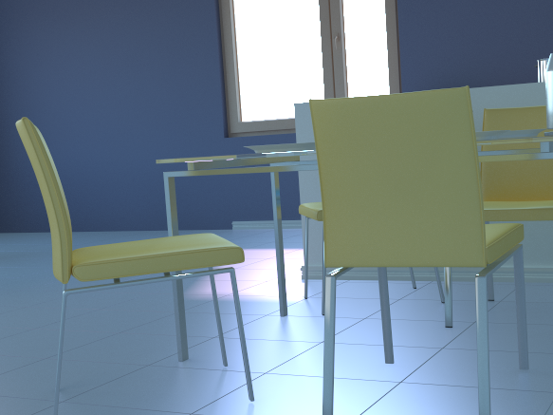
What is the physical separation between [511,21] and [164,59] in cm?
276

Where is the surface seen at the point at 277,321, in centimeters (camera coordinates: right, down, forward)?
(0, 40, 295)

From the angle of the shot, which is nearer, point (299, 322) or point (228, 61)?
point (299, 322)

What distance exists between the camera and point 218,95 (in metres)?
6.56

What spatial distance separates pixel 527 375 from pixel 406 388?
12.3 inches

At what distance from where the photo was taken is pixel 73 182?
733 centimetres

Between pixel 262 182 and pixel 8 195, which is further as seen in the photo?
pixel 8 195

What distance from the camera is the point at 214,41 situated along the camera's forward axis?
6.53m

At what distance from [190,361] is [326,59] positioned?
404cm

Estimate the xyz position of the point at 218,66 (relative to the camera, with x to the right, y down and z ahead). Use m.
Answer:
(-0.44, -1.08, 6.54)

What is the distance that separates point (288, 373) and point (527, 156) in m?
0.85

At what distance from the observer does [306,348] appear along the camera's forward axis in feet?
8.27

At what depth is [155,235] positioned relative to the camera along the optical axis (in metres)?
6.50

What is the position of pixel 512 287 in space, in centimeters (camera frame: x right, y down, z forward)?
(94, 32, 328)

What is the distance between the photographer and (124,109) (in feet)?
23.0

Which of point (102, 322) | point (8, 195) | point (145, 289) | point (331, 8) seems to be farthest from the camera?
point (8, 195)

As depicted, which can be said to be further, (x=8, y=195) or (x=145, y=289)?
(x=8, y=195)

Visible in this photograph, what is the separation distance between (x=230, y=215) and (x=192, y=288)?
110 inches

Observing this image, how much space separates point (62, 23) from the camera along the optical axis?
284 inches

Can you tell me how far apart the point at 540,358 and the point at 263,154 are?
3.02 ft

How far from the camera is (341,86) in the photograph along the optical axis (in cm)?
611

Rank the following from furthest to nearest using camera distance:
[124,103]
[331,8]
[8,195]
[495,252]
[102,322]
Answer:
1. [8,195]
2. [124,103]
3. [331,8]
4. [102,322]
5. [495,252]

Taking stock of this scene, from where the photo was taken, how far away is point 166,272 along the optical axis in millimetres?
1943
